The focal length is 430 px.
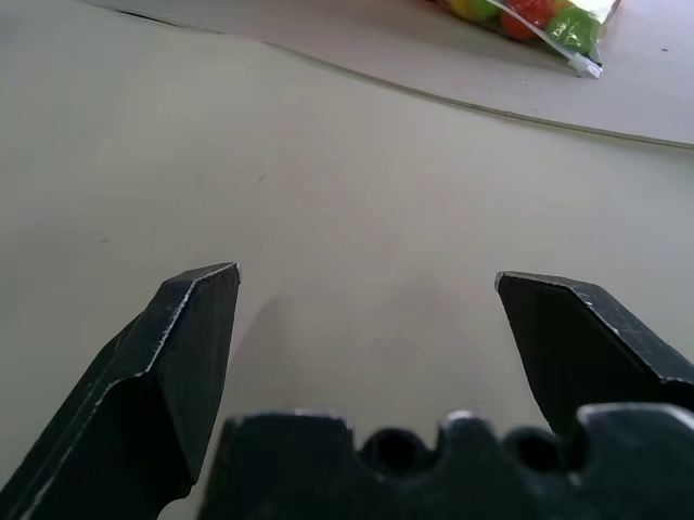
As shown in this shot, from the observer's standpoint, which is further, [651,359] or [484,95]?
[484,95]

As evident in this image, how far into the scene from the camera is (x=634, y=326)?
0.211 ft

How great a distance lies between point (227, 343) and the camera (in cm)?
9.0

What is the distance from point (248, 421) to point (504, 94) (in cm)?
20.2

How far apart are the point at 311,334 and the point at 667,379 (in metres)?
0.075

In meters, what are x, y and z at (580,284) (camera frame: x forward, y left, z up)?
(0.075, -0.042, -0.004)

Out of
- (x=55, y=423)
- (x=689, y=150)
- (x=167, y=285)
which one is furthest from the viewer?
(x=689, y=150)

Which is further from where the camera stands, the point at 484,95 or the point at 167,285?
the point at 484,95

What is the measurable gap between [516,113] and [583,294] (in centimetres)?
14.9

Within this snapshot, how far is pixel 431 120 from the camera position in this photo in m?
0.189

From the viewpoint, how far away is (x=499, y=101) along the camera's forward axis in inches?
7.90

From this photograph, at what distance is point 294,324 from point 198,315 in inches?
1.63

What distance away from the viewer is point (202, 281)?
0.078 meters

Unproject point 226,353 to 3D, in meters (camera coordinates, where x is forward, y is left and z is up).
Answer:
(0.089, 0.024, -0.020)

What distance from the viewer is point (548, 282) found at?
80mm

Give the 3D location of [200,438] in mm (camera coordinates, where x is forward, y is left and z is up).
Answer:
(71, 23, -30)

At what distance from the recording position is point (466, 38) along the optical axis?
0.764 ft

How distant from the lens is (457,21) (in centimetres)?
24.5

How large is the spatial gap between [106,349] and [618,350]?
0.076 m

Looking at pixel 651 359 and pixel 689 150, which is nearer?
pixel 651 359

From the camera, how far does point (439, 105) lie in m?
0.196

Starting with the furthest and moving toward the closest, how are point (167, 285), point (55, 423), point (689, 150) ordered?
point (689, 150) > point (167, 285) > point (55, 423)
